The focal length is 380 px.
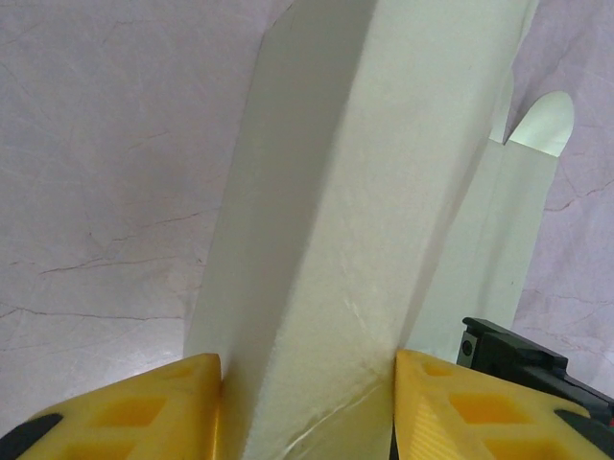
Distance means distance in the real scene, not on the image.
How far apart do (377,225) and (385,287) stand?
0.014m

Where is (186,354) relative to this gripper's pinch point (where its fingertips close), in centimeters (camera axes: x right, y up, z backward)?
(-4.9, -1.7, -6.6)

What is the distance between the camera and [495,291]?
0.217 meters

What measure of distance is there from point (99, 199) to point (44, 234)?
2.3cm

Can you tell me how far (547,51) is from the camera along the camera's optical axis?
0.686 feet

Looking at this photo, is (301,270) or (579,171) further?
(579,171)

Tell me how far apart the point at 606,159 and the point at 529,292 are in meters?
0.100

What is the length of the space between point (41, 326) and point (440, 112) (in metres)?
0.157

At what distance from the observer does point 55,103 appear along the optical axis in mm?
135

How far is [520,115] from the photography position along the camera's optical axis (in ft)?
0.686

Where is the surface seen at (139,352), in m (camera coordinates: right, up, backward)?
(-0.068, -0.051, -0.157)

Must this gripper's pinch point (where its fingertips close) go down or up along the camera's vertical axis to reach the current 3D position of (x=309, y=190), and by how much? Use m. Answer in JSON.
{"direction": "up", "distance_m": 0.043}

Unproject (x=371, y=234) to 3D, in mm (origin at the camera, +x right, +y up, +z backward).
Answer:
(14, -1, -76)

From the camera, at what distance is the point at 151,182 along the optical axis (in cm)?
14.9

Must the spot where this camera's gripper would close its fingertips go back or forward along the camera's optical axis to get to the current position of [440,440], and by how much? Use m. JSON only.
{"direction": "back", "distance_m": 0.030}

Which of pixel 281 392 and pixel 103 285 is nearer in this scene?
pixel 281 392

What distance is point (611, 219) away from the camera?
248mm

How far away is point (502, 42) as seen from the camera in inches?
3.08

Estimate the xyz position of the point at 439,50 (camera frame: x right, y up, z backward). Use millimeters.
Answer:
(27, 35, -72)

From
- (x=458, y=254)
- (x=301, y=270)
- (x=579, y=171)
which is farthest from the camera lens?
(x=579, y=171)

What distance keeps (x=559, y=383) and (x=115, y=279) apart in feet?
0.515

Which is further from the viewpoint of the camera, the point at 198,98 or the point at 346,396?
the point at 198,98

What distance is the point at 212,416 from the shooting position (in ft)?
0.288

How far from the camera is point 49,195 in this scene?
0.138 m

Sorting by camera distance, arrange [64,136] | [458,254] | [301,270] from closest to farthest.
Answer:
[301,270], [64,136], [458,254]

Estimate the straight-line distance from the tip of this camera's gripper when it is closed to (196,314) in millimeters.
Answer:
79

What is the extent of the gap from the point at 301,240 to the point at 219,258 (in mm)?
78
